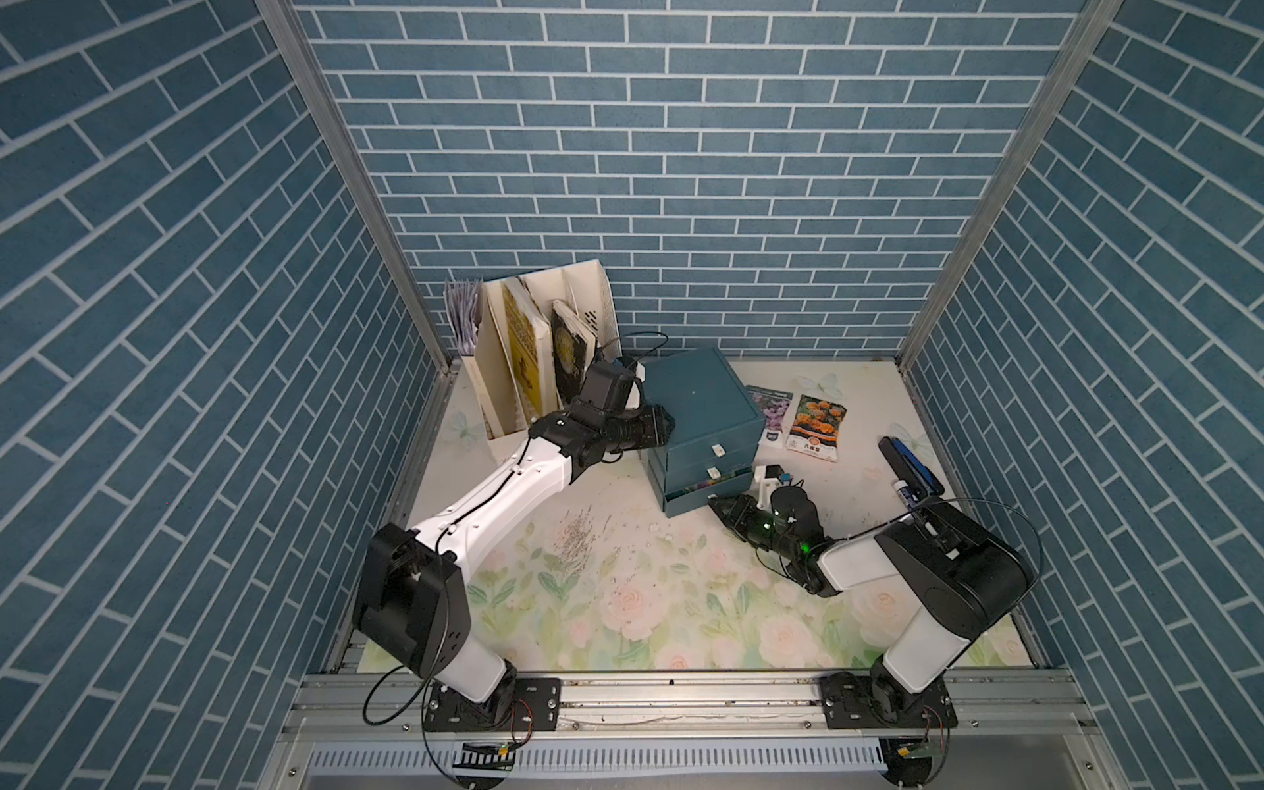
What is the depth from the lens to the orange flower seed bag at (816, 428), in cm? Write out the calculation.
Actual span ≈ 11.4 cm
Edges: (791, 420), (841, 436)
Span in pixels = √((841 − 791)² + (436 − 420)²) = 52 px
Focal length ≈ 480 px
Distance = focal length × actual span ÷ span in pixels = 480 × 11.4 ÷ 52 = 105.2 cm
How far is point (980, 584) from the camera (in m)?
0.48
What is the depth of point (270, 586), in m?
0.71
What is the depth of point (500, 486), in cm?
51.3
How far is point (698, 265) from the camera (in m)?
1.06
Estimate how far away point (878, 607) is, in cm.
85.7
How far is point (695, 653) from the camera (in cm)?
80.7
